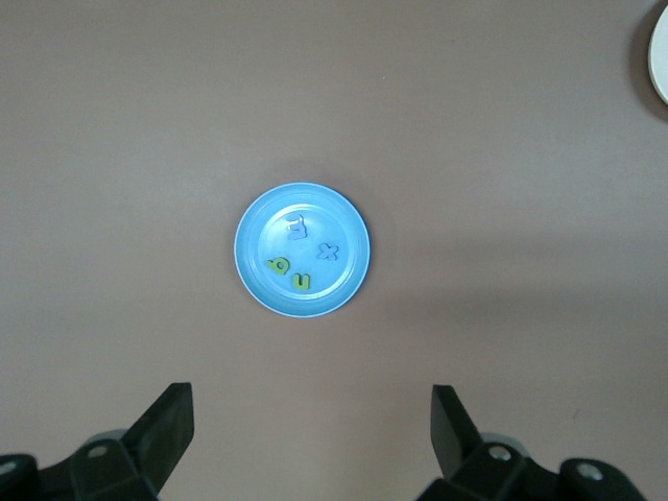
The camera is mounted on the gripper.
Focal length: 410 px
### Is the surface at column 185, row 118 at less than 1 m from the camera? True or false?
True.

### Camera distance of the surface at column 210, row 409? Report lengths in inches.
25.6 in.

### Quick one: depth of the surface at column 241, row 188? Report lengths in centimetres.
61.1 cm.

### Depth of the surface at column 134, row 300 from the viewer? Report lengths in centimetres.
63.3 cm.

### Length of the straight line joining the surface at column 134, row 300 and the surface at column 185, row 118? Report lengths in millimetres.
292 mm.

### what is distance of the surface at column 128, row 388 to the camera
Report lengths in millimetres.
649 mm.

